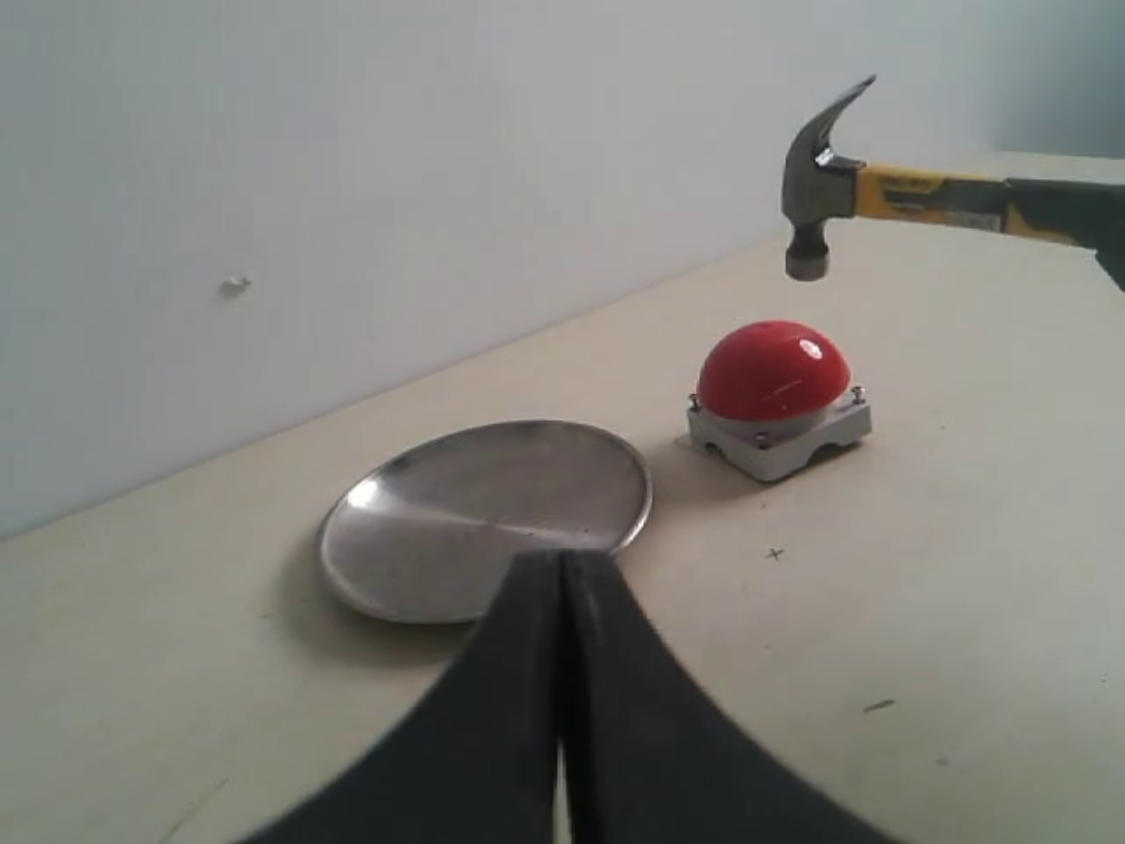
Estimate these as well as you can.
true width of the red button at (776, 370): 0.086 meters.
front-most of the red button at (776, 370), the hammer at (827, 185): The hammer.
